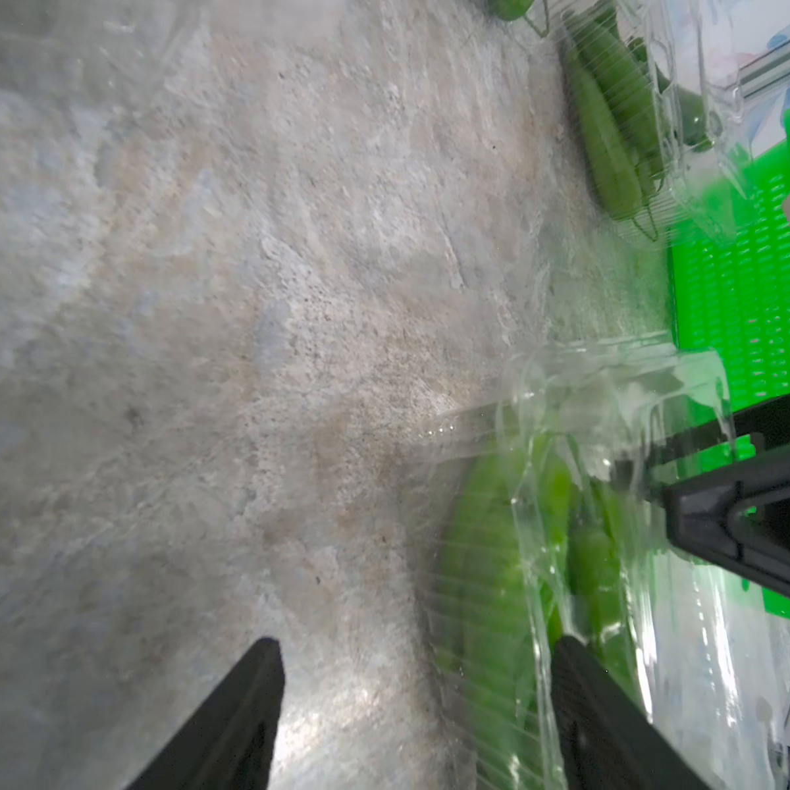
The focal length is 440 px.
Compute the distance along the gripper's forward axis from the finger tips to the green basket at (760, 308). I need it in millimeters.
243 millimeters
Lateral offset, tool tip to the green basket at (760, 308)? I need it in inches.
Right: 9.5 inches
